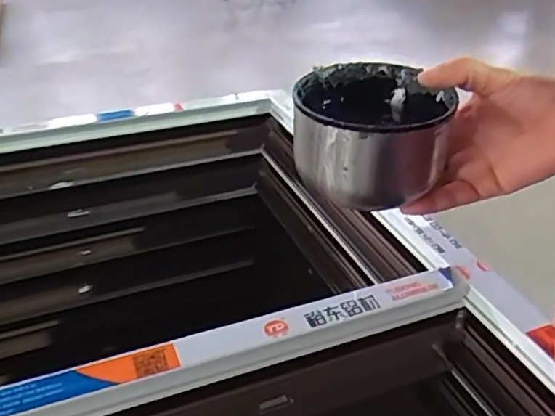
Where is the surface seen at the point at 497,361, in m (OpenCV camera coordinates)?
(0.174, 0.121, 0.456)

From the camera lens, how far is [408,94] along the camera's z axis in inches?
15.97

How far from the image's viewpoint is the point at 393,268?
1.717 feet

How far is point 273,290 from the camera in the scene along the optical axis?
953 mm

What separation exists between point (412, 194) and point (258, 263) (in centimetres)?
59.8

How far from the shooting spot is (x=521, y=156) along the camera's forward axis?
38.7 cm

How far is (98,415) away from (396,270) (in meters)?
0.282

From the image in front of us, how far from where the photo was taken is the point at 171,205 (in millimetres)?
829

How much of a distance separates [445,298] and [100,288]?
0.566 m

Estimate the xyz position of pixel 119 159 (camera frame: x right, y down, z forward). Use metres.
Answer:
(-0.211, -0.065, 0.765)

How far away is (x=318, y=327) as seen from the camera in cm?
40.8

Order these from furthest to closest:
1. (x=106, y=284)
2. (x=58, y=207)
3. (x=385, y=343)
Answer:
(x=106, y=284)
(x=58, y=207)
(x=385, y=343)

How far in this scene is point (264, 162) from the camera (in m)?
0.869

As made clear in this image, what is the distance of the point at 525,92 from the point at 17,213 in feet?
2.081

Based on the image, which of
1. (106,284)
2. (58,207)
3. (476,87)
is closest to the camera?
(476,87)

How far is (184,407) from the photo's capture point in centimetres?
39.7

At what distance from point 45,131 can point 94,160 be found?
7.2cm

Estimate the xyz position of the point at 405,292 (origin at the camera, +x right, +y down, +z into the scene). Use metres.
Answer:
(0.098, 0.065, 0.441)

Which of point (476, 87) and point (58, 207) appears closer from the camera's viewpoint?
point (476, 87)

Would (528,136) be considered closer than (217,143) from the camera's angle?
Yes

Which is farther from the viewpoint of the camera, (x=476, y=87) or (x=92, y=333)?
(x=92, y=333)

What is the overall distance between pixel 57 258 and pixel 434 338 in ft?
1.810

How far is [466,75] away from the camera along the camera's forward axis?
37.0cm
